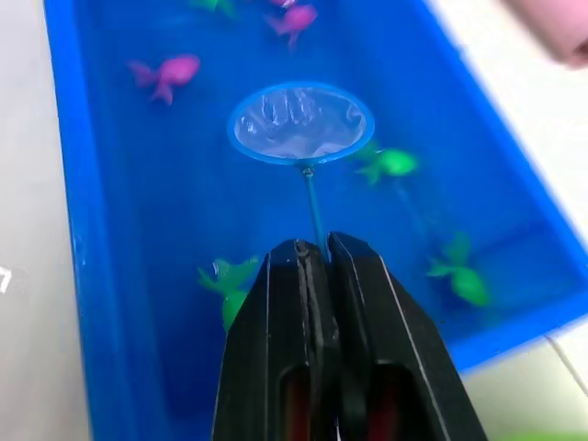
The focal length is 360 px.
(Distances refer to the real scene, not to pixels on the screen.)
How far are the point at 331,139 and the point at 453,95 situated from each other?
6.6cm

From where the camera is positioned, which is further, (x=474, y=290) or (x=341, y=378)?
(x=474, y=290)

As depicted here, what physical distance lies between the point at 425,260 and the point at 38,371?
191 millimetres

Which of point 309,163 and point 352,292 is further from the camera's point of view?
point 309,163

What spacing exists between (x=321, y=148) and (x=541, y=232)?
0.348ft

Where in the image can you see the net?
(300, 124)

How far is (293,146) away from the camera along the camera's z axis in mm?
183

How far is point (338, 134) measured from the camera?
0.184 meters

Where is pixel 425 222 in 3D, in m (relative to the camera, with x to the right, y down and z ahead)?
(0.073, 0.003, 0.200)

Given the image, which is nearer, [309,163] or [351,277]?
[351,277]

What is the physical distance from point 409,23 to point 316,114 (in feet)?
0.249

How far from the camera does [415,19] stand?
0.640 ft

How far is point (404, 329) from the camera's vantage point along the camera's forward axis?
0.061 meters

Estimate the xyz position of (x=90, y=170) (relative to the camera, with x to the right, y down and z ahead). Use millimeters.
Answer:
(-70, -16, 121)

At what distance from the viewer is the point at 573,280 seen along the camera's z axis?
0.143 meters

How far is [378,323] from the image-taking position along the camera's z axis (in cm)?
6.1

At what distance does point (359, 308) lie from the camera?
63 mm

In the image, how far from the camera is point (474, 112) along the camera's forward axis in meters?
0.174
